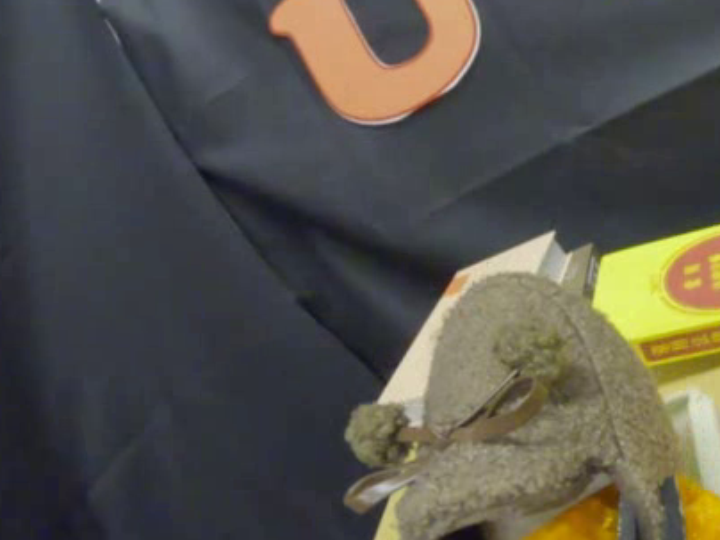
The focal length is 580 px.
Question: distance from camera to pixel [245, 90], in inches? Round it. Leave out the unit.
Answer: 38

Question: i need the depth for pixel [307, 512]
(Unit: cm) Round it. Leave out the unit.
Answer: 95

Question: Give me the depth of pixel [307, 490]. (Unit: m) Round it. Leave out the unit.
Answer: 0.97

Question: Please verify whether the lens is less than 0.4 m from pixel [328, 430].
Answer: no

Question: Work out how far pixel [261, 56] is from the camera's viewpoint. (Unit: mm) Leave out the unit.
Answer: 930

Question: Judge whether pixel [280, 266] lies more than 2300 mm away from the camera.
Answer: no

